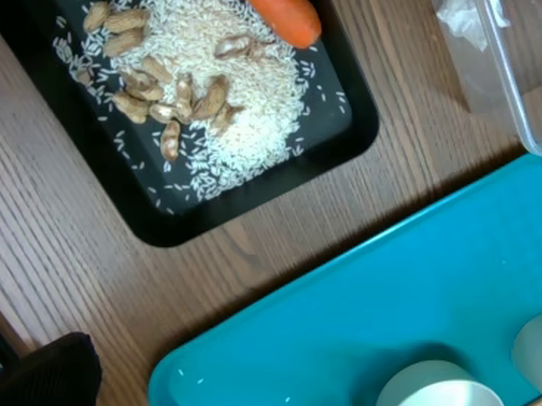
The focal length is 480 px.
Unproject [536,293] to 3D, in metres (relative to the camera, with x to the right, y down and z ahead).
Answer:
(0.247, 0.085, 0.421)

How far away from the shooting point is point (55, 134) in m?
0.351

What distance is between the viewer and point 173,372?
0.414 metres

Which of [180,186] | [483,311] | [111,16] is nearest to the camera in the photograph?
[111,16]

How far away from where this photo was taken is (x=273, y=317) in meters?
0.406

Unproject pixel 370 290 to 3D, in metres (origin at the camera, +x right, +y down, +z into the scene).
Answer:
(0.085, 0.075, 0.405)

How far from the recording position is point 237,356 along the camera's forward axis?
0.415 meters

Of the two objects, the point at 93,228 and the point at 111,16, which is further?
the point at 93,228

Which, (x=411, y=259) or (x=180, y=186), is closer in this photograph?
(x=180, y=186)

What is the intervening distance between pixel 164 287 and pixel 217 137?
13.0 cm

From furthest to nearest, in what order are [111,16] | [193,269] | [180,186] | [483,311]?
1. [483,311]
2. [193,269]
3. [180,186]
4. [111,16]

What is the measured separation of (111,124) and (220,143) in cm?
7.6

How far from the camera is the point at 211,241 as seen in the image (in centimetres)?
38.4

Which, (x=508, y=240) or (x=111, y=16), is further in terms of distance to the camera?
(x=508, y=240)

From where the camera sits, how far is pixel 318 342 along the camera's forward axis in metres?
0.417

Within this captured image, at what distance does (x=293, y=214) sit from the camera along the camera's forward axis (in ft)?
1.251

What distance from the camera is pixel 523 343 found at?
16.62 inches

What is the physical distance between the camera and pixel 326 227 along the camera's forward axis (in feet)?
1.269

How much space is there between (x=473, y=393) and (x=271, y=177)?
0.877ft

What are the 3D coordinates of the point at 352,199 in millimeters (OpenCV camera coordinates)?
(66, -3, 380)

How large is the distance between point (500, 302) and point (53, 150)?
38.9 cm

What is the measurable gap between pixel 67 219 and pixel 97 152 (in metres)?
0.066

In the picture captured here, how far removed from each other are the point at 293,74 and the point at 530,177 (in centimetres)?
21.9
